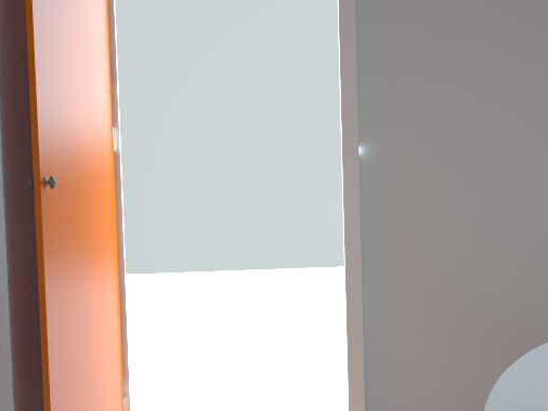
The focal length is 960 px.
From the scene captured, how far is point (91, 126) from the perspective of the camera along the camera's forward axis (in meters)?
3.36

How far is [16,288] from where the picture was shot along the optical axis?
115 inches

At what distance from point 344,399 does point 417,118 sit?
5173mm

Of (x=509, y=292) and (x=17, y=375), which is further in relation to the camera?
(x=509, y=292)

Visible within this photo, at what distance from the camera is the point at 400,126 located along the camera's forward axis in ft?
12.2

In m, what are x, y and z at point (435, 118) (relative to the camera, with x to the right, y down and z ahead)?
(0.63, -0.34, 3.72)

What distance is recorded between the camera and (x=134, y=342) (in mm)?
11253

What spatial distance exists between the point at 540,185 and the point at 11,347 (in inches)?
82.2

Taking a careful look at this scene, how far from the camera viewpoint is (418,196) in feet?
12.3

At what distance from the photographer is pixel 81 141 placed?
323 centimetres

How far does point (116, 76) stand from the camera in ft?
12.0

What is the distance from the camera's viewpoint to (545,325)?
12.4 ft

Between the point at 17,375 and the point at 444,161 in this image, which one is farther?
the point at 444,161

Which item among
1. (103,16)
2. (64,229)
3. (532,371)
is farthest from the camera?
(103,16)

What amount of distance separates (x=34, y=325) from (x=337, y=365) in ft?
22.6

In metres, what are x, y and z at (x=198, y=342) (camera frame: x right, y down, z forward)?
(-0.86, 1.57, 11.11)

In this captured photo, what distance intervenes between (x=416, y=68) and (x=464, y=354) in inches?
45.2

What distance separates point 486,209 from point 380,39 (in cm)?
79

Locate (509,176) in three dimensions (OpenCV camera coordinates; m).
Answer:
(0.93, -0.11, 3.74)

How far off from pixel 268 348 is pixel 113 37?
7.34 metres

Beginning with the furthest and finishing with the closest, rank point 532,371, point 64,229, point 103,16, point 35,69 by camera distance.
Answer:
point 103,16, point 64,229, point 35,69, point 532,371

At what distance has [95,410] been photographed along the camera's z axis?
10.9 ft
